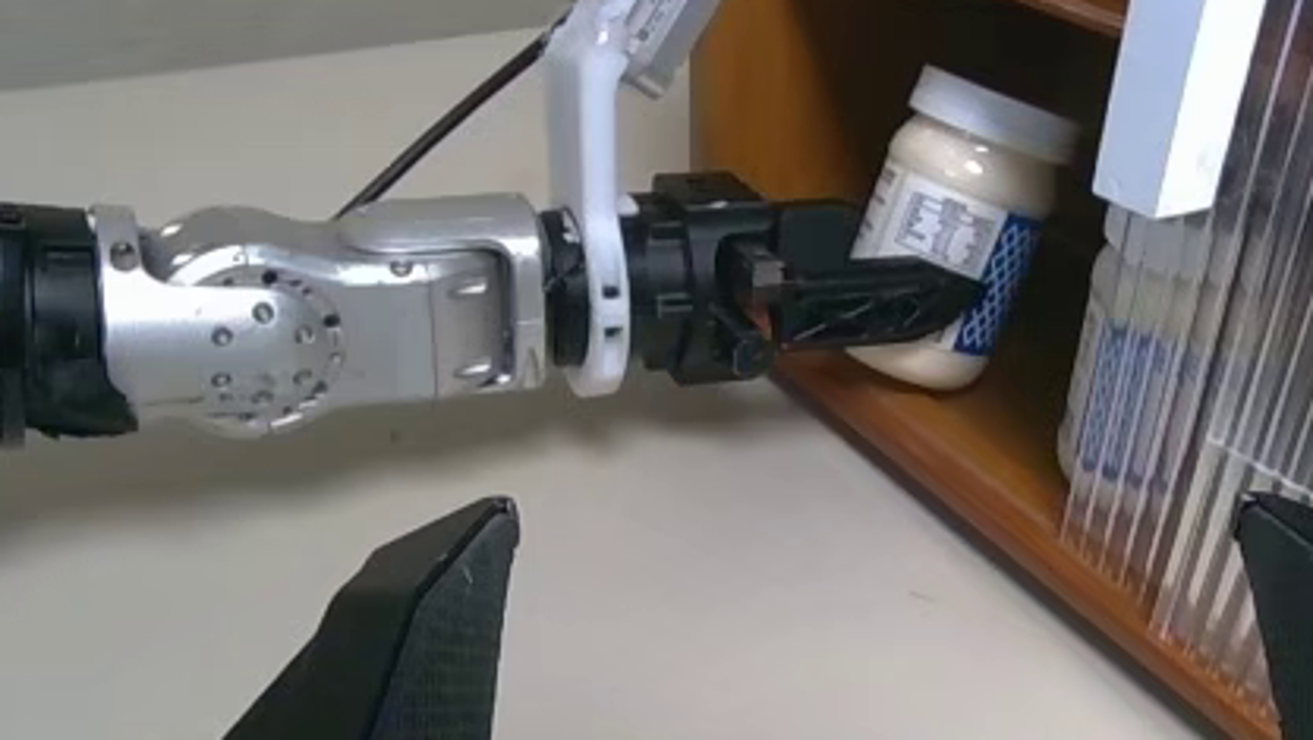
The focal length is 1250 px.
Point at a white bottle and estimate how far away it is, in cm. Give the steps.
Location: (965, 187)
Opposite edges: (871, 205), (1029, 267)
Apparent size = sqrt((1029 - 871)^2 + (267 - 205)^2) = 170 px
Real size ≈ 5.1 cm
Distance from the camera = focal length * real size / apparent size = 1250 * 5.1 / 170 = 37.5 cm
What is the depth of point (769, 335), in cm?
35.6
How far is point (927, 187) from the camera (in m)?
0.361
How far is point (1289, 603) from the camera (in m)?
0.099
